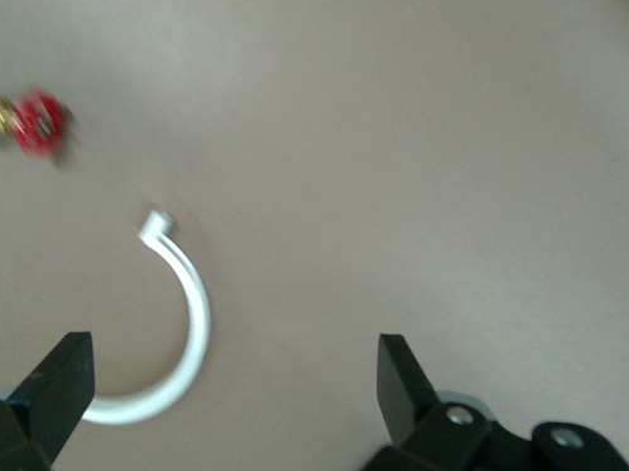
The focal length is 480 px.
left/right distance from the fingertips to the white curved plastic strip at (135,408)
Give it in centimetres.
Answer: left 9.6 cm
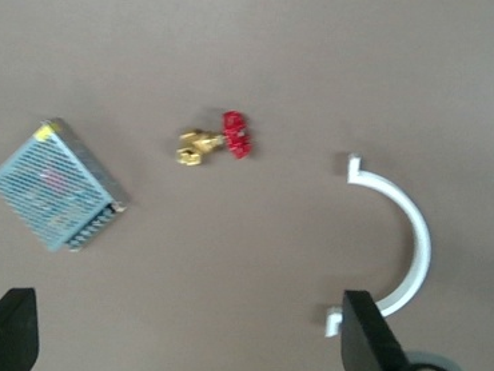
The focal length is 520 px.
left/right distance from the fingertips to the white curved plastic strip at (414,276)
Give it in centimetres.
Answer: right 21.1 cm
